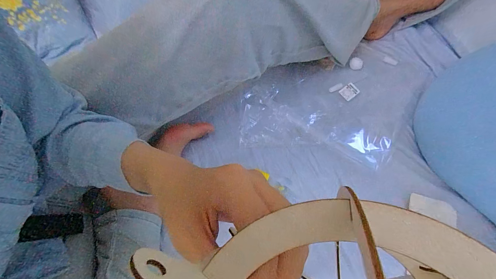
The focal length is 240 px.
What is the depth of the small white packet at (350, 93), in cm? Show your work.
Edges: (343, 97), (356, 86)
True size: about 3.8 cm
Size in pixels = sqrt((356 - 343)^2 + (97 - 86)^2) = 17 px
Distance from the camera = focal length * true size / size in pixels = 240 * 3.8 / 17 = 53.6 cm
